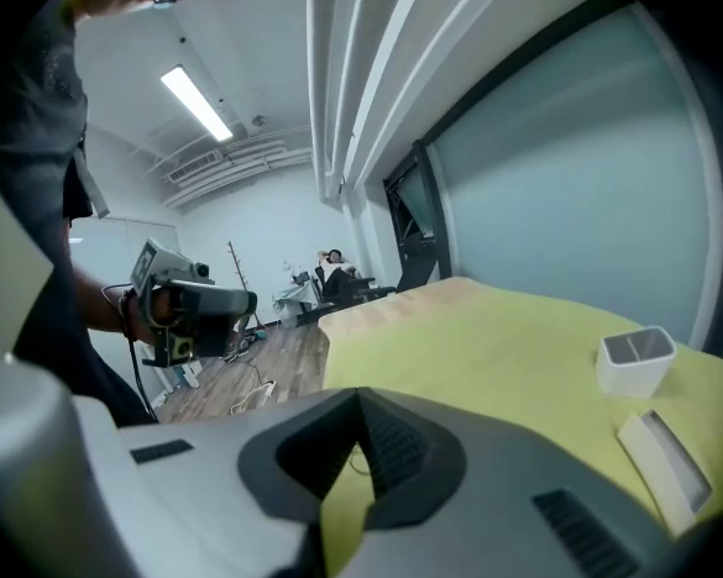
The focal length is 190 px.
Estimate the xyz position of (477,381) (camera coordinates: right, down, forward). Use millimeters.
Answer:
(219, 171, 296)

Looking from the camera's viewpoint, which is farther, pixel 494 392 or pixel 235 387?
pixel 235 387

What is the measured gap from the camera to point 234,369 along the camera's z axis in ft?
6.142

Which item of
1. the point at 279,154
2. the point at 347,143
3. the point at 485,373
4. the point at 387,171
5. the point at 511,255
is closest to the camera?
the point at 485,373

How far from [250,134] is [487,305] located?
11.538 ft

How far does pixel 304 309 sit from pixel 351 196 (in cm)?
195.5

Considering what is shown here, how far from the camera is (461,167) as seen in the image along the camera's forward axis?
3.520 feet

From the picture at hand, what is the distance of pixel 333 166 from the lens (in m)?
1.881

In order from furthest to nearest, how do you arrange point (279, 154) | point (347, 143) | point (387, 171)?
point (279, 154), point (387, 171), point (347, 143)

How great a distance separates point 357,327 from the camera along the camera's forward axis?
0.653 m

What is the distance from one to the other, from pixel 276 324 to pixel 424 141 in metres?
3.206

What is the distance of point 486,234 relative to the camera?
1086mm

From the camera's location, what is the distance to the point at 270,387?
1.498 metres

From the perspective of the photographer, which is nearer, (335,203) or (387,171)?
(387,171)

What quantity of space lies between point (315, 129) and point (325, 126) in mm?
77

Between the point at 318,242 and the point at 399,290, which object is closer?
the point at 399,290

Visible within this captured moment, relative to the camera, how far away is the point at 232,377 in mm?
1714

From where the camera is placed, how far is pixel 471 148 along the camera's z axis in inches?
36.20

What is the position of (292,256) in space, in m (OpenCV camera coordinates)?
(-1.126, -0.540, 2.906)

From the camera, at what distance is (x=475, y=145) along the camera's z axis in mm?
881

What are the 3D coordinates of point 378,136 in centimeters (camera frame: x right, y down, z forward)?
(15.8, -133.5, 137.2)

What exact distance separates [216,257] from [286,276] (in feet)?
4.217

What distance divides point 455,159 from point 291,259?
2.598 m
